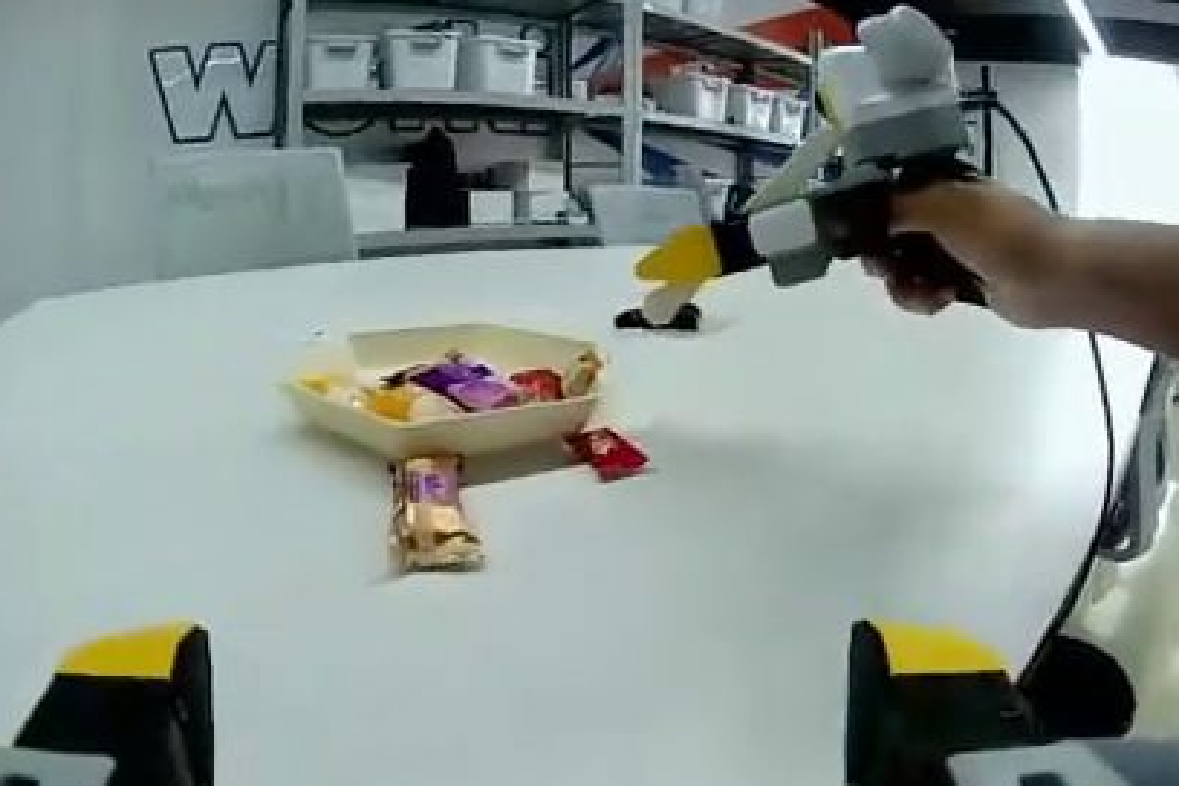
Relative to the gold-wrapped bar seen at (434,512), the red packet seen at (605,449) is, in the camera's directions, 0.082 m to the right, 0.016 m up and 0.079 m forward.
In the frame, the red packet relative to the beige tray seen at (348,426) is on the right.
